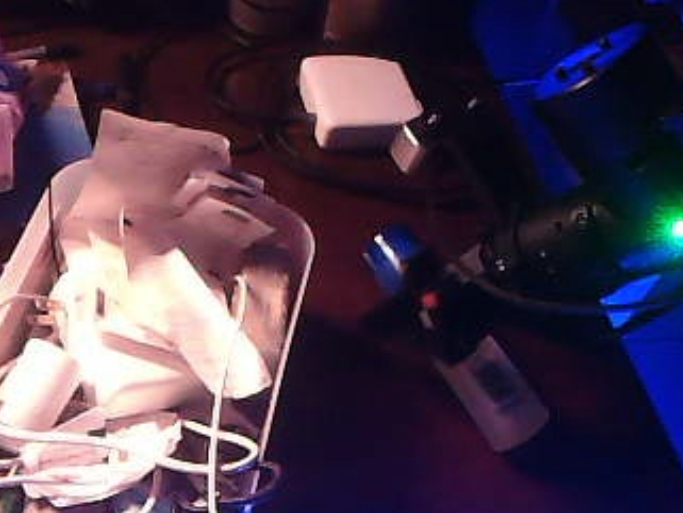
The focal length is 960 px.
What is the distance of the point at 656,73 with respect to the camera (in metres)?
0.437

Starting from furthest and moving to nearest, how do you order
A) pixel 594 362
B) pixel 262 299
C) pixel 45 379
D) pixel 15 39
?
pixel 15 39 → pixel 594 362 → pixel 262 299 → pixel 45 379

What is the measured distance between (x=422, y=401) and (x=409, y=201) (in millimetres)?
167

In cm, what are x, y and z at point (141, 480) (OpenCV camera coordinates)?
(-9.2, 10.2, 44.1)

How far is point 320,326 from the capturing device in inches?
23.95

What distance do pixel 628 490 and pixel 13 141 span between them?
0.419m

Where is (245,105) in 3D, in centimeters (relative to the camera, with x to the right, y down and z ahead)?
(-7.2, -11.3, 71.7)

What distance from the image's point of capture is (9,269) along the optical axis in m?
0.487

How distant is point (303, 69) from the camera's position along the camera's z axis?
729 mm

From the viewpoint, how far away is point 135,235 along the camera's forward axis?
1.729 feet

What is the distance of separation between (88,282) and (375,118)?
281 mm

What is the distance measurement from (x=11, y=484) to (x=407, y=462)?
0.746 ft

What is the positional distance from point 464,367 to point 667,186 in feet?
0.569

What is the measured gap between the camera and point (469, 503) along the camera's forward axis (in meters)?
0.553

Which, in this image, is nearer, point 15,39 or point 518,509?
point 518,509

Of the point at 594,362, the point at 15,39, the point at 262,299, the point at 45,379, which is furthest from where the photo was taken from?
the point at 15,39

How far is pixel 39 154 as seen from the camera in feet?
2.073

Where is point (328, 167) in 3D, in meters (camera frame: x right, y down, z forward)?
(-0.009, -0.065, 0.699)

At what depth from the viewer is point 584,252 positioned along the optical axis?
495 mm

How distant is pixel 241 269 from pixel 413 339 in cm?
13.4

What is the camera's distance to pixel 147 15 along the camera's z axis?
0.757 m

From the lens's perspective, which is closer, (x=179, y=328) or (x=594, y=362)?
(x=179, y=328)
